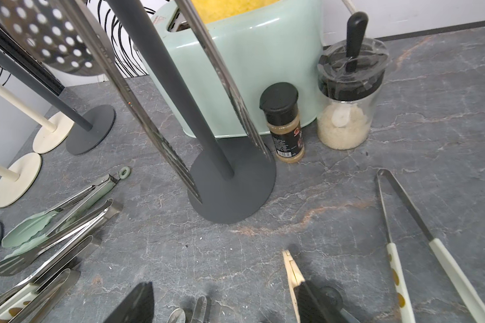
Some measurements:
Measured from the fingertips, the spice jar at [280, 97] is 19.3 cm away.
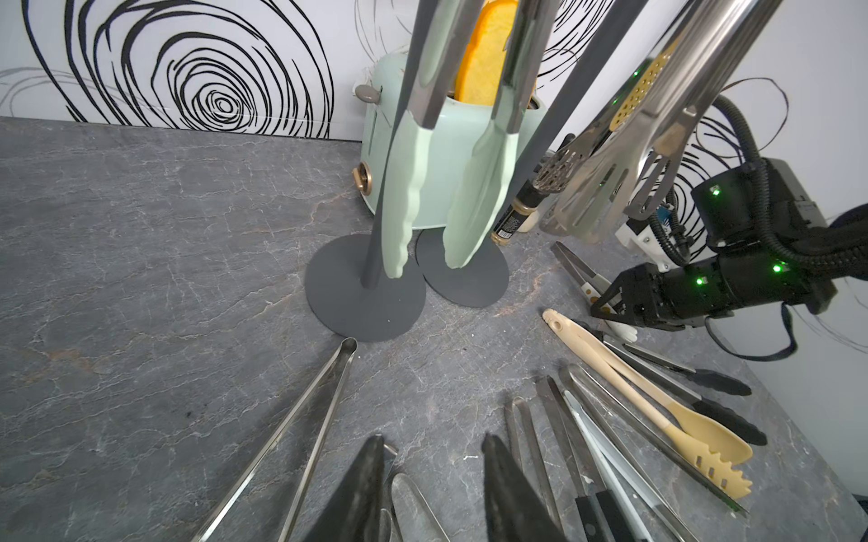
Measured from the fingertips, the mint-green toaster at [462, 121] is 29.8 cm away.
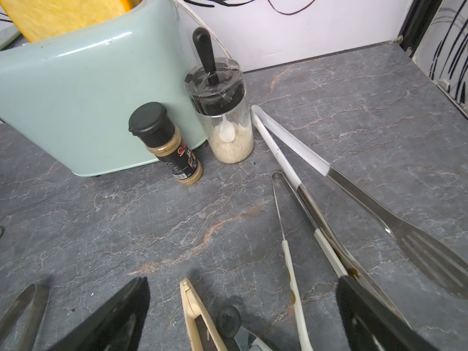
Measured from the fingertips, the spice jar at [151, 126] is 15.9 cm away.
